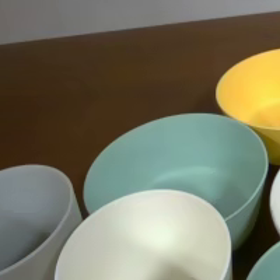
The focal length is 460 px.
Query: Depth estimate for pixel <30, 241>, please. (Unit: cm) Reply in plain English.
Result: That's 28.9 cm.
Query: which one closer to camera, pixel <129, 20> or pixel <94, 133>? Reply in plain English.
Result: Pixel <94, 133> is nearer.
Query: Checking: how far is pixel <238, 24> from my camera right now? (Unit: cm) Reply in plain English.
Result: 56.0 cm from the camera.
